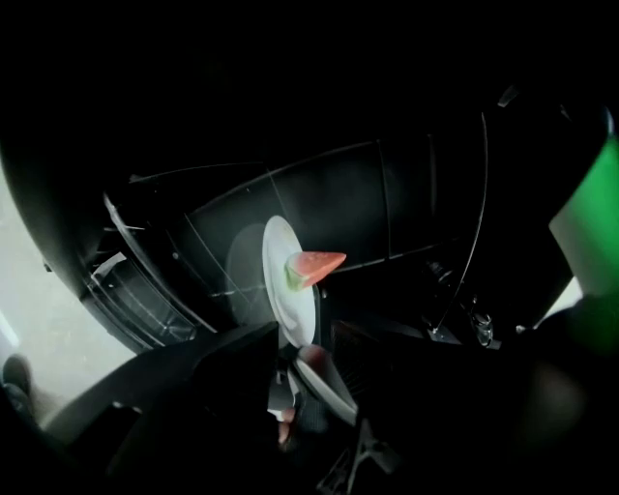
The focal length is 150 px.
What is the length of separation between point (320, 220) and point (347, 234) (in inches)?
2.78

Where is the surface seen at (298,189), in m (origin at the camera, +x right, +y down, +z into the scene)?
(-0.025, -0.118, 0.283)

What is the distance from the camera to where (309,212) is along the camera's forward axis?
1.002 ft

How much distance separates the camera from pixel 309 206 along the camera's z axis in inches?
11.77

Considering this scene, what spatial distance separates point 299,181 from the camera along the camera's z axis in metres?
0.275

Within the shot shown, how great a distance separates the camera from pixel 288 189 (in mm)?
284

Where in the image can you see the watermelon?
(314, 267)

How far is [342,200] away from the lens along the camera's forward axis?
289 mm

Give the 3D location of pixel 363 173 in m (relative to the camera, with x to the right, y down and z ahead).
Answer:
(0.103, -0.147, 0.259)

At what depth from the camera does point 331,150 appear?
24.1cm

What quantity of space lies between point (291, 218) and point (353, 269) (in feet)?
0.663

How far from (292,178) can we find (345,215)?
13.5 centimetres

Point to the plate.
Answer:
(280, 276)

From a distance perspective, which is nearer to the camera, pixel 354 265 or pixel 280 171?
pixel 280 171

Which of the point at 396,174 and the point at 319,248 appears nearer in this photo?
the point at 396,174

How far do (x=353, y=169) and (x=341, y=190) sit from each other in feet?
0.157

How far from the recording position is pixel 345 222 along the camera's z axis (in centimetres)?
31.4

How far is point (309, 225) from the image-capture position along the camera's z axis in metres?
0.321
